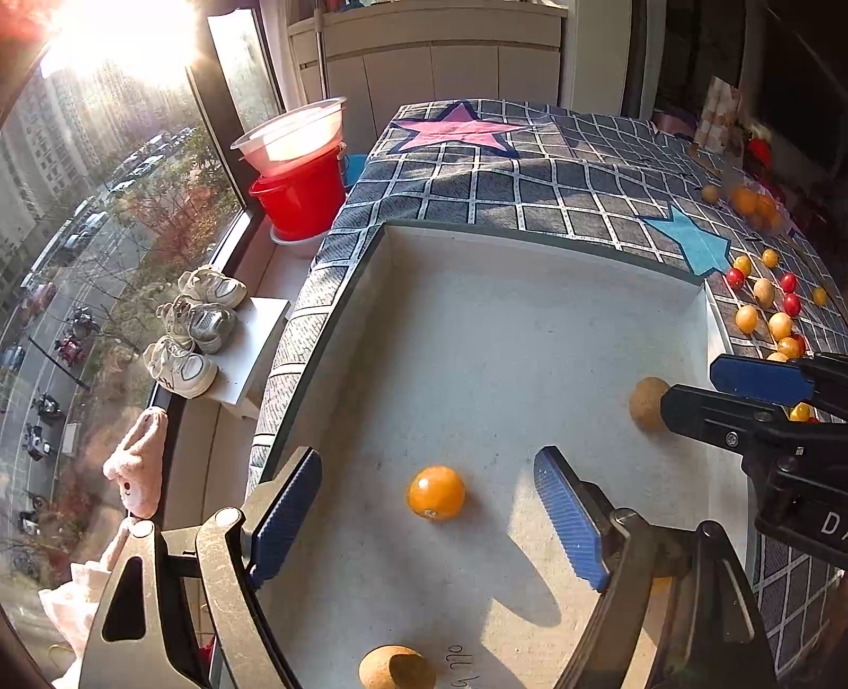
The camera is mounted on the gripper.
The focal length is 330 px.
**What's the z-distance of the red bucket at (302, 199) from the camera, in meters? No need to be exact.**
0.90

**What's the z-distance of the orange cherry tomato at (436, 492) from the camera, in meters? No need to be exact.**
0.11

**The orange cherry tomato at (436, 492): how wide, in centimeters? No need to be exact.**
2

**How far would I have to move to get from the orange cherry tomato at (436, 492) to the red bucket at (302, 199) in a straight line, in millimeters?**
1044

